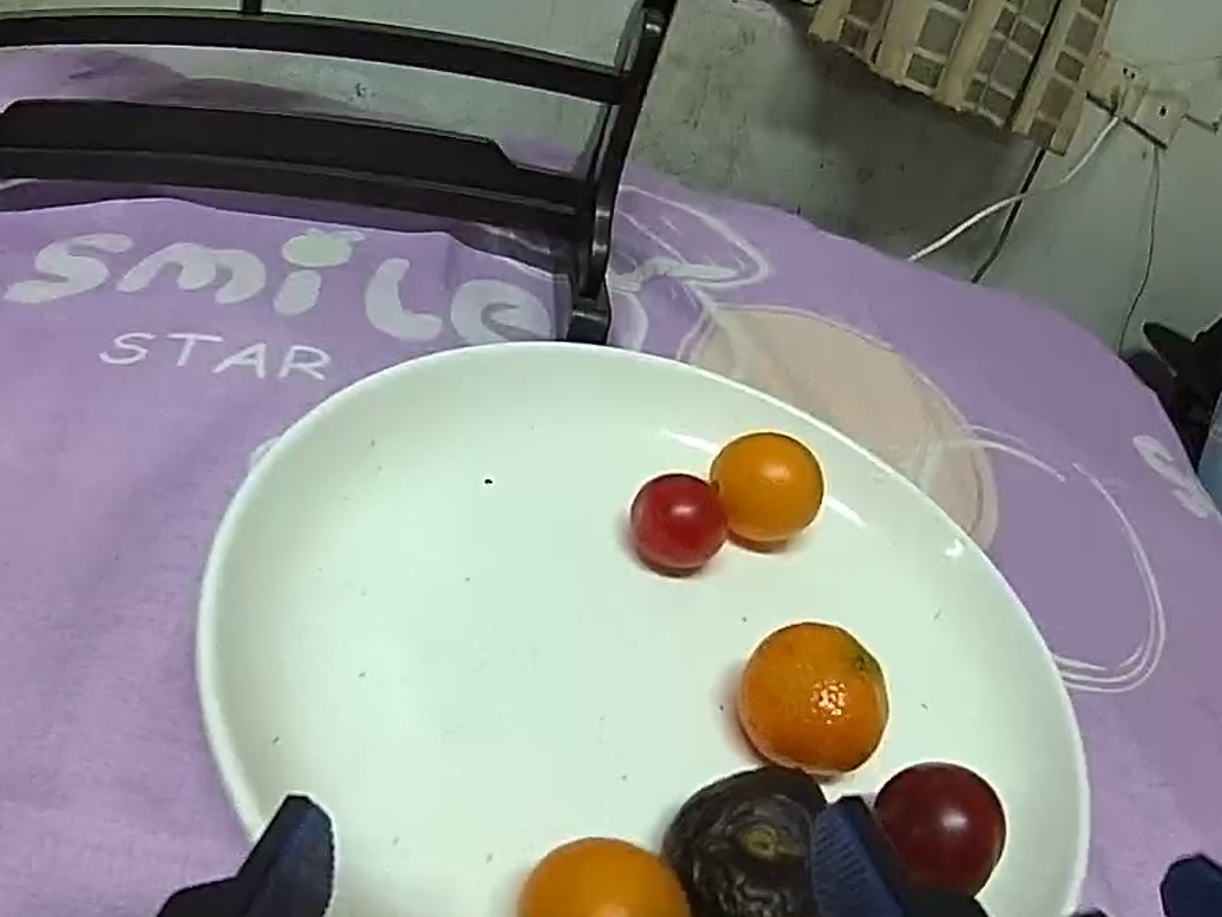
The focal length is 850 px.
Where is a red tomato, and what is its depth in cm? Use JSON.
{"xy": [680, 522], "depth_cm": 25.8}
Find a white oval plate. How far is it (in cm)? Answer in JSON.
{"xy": [442, 647], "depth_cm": 23.0}
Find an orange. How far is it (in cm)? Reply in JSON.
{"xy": [812, 690], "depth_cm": 21.4}
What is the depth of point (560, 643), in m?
0.243
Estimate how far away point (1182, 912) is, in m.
0.155
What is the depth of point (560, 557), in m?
0.265
